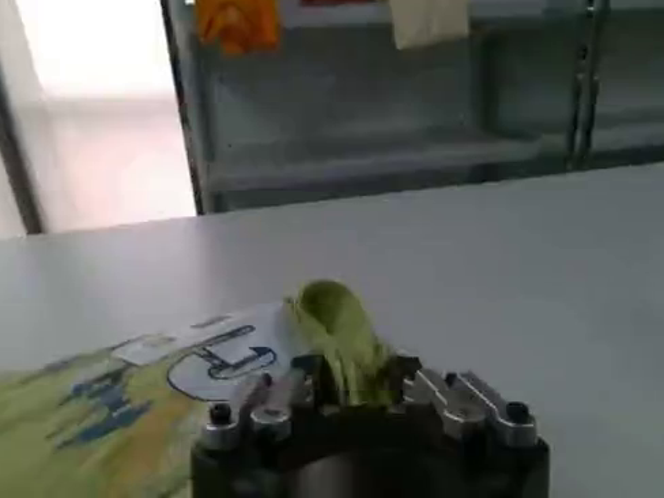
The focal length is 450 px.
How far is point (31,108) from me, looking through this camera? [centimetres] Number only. 152.8
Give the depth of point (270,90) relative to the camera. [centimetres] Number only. 142.1
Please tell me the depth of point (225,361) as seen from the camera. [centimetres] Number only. 27.9
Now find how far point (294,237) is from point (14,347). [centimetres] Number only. 26.9
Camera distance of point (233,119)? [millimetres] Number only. 1433
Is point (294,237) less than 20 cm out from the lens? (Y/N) N
